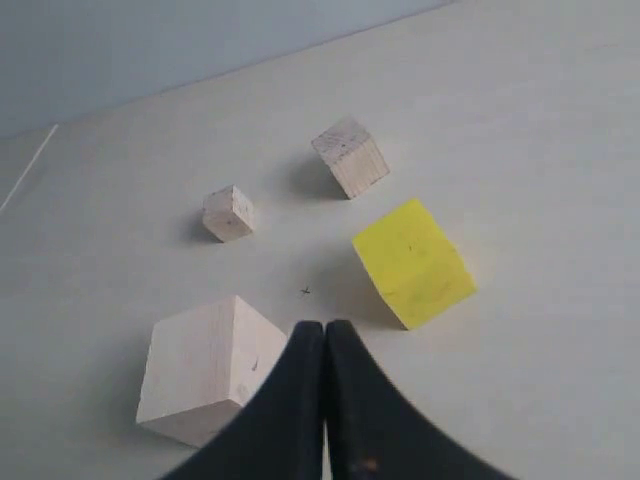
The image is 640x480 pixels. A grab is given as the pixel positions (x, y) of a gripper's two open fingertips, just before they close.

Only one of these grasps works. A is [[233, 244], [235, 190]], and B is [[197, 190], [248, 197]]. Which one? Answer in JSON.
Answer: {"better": "A", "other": "finger_hits_object"}

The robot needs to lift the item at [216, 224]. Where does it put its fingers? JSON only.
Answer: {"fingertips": [[211, 239], [257, 201]]}

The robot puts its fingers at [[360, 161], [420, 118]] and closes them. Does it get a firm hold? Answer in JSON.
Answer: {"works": false, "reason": "finger_hits_object"}

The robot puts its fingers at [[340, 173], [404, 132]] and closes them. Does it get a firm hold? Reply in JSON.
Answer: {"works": false, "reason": "finger_hits_object"}

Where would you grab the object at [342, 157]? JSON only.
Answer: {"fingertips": [[322, 179], [381, 138]]}

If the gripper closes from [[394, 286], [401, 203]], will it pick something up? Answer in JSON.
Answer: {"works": false, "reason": "finger_hits_object"}

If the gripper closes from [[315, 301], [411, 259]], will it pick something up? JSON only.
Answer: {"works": false, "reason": "finger_hits_object"}

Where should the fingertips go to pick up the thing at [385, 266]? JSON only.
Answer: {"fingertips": [[366, 292], [459, 235]]}

